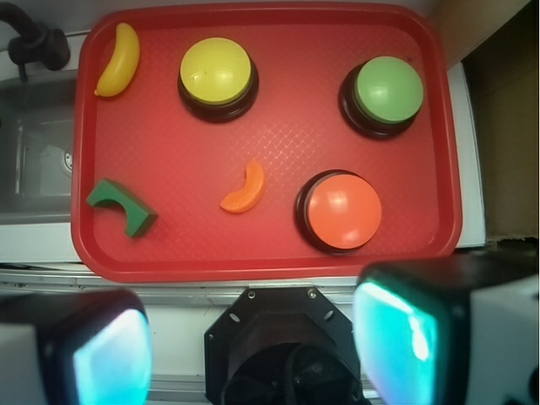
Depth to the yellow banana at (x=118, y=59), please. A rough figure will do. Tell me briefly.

0.28 m, roughly.

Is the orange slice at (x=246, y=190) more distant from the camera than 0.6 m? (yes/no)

no

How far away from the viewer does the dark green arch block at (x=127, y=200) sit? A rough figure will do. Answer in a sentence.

The dark green arch block at (x=127, y=200) sits about 0.26 m away.

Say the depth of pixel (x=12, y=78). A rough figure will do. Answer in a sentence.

I'd estimate 0.31 m.

